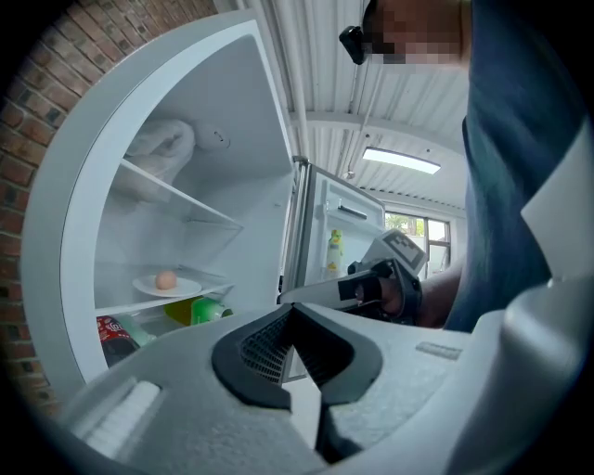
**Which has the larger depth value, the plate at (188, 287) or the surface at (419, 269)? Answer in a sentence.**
When the plate at (188, 287) and the surface at (419, 269) are compared by camera distance, the farther is the plate at (188, 287).

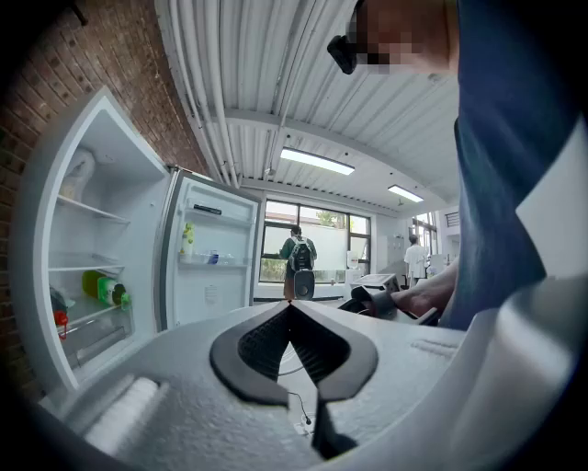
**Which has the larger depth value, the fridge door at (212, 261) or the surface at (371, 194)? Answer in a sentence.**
When the fridge door at (212, 261) and the surface at (371, 194) are compared by camera distance, the farther is the surface at (371, 194).

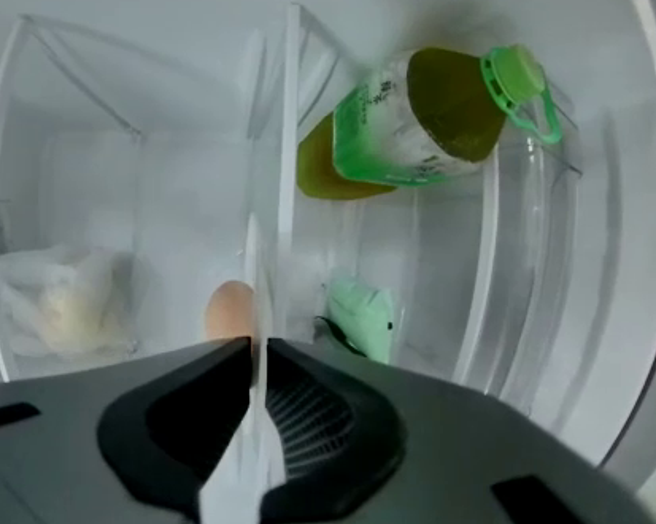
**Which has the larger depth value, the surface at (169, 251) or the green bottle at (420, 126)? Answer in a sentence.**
When the surface at (169, 251) and the green bottle at (420, 126) are compared by camera distance, the farther is the surface at (169, 251).

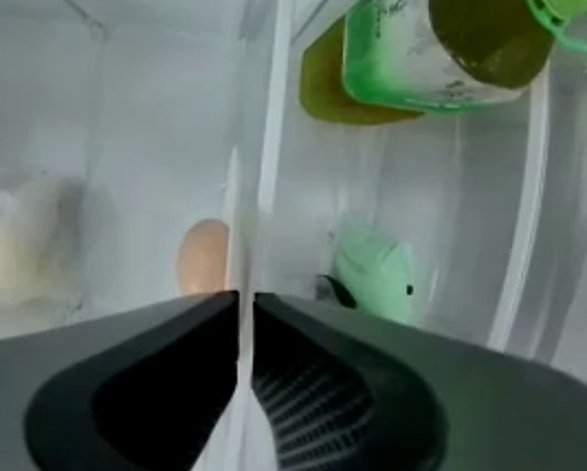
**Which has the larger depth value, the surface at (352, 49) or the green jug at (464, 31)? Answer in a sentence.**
When the surface at (352, 49) and the green jug at (464, 31) are compared by camera distance, the farther is the surface at (352, 49).

